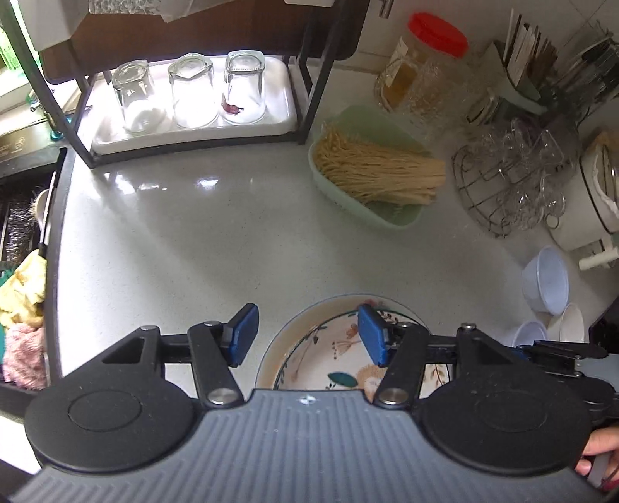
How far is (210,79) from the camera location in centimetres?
29.5

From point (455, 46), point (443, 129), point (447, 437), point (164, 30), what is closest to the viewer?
point (447, 437)

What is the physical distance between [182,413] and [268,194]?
30.2 centimetres

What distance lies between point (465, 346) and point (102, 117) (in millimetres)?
447

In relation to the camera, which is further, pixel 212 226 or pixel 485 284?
pixel 485 284

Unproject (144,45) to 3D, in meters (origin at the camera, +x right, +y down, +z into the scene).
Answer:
(-0.190, -0.228, 0.237)

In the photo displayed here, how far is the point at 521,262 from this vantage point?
405 mm

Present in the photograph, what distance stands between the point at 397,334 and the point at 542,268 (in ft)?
1.64

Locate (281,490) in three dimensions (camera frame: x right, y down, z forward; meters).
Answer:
(-0.005, 0.041, 0.034)

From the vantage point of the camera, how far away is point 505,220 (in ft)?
1.35

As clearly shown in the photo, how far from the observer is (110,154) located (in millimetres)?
294

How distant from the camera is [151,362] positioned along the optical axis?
0.07 m

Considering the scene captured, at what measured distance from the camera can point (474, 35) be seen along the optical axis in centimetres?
33.4

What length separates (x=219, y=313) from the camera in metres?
0.28

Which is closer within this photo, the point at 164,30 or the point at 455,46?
the point at 164,30

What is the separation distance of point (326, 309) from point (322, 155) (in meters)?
0.16

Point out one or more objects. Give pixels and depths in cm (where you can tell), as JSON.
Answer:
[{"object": "sink", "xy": [23, 217]}, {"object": "floral plate", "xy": [329, 364], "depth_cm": 28.3}, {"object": "white pot", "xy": [592, 201]}]

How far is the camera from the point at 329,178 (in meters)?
0.31
